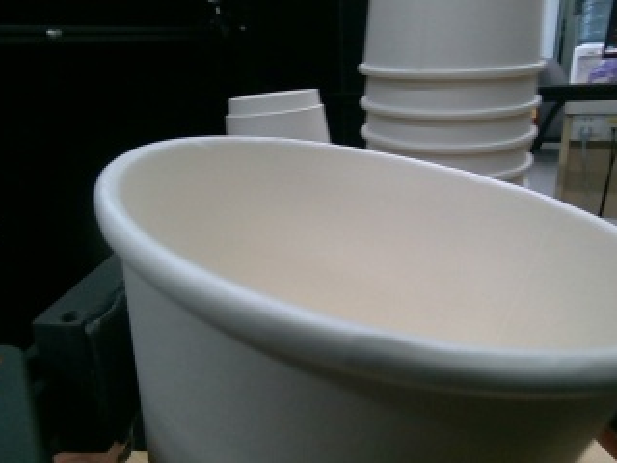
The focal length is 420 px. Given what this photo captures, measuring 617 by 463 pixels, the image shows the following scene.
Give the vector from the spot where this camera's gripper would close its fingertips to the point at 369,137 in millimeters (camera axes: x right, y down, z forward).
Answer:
(20, -57, 102)

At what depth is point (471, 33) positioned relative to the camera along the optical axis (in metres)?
0.168

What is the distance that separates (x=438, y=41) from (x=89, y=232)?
3.821 ft

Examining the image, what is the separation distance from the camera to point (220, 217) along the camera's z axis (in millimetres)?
94

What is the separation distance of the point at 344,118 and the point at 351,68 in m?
0.186

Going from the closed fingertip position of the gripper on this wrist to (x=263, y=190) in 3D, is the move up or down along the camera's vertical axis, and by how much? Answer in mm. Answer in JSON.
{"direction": "up", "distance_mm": 19}

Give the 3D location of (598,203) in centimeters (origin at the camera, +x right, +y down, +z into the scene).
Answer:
(98.0, -9.5, 138.2)

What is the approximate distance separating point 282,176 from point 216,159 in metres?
0.017

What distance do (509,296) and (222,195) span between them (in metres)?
0.068

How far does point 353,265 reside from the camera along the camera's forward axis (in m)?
0.108

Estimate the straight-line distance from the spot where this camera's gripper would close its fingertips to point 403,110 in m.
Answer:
0.104

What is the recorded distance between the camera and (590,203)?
1.400 metres

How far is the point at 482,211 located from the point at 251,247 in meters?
0.057

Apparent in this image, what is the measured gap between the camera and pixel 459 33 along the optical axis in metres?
0.169

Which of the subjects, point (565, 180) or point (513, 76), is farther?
point (565, 180)

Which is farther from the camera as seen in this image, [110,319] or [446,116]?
[446,116]

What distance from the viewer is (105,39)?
1.075m

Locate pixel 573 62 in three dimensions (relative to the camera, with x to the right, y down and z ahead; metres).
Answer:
(2.388, -1.521, 3.691)

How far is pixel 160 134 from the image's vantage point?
1.277 meters

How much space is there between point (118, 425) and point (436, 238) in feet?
0.256

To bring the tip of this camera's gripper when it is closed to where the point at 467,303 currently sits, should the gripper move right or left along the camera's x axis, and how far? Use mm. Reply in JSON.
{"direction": "right", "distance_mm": 26}

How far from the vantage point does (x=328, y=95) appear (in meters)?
1.362

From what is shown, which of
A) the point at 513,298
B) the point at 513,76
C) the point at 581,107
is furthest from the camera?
the point at 581,107

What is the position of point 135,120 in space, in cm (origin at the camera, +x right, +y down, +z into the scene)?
(-49.3, -31.7, 120.2)

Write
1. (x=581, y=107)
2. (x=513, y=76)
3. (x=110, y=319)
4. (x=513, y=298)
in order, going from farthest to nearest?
(x=581, y=107), (x=513, y=76), (x=513, y=298), (x=110, y=319)

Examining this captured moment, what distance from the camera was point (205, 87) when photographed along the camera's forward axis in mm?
1382

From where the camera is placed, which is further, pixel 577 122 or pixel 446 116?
pixel 577 122
